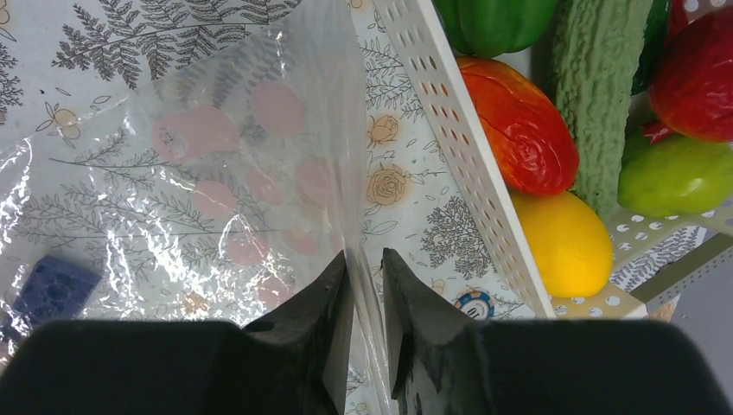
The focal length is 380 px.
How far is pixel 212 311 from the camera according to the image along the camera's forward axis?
261mm

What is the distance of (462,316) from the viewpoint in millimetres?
81

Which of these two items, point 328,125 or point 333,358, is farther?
point 328,125

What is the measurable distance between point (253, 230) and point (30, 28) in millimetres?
155

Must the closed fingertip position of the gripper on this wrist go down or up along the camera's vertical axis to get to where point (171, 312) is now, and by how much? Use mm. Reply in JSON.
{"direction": "down", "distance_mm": 51}

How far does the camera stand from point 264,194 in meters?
0.244

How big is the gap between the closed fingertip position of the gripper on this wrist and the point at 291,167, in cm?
11.7

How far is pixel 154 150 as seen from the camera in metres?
0.220

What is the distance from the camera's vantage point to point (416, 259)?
288 mm

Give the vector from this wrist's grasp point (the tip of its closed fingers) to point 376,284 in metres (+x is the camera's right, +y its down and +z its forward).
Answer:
(0.006, 0.037, 0.137)

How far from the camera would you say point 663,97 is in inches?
8.83

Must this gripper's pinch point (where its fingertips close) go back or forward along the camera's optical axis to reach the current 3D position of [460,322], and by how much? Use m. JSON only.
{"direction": "back", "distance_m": 0.072}

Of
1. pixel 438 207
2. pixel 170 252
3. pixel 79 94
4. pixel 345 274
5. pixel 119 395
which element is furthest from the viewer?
pixel 438 207

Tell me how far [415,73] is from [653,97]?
0.496 ft

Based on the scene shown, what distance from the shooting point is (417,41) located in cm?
18.7

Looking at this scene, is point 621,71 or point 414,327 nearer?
point 414,327

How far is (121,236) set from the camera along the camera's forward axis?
23.1 centimetres

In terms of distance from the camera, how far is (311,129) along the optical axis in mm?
239

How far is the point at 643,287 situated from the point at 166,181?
1.061 ft

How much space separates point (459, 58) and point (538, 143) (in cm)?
6.8

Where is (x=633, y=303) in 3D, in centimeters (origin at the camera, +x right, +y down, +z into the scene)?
(17.6, 6.1, 24.7)

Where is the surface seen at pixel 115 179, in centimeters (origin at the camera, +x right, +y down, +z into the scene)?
(-15.1, -1.9, 22.0)

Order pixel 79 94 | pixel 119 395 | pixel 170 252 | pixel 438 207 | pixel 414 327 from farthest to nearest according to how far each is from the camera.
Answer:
pixel 438 207
pixel 170 252
pixel 79 94
pixel 414 327
pixel 119 395

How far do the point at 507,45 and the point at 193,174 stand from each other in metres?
0.198

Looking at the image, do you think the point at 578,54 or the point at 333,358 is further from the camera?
the point at 578,54

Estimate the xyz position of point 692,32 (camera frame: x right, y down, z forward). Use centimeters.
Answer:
(18.4, -10.2, 21.1)

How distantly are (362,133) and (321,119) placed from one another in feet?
0.090
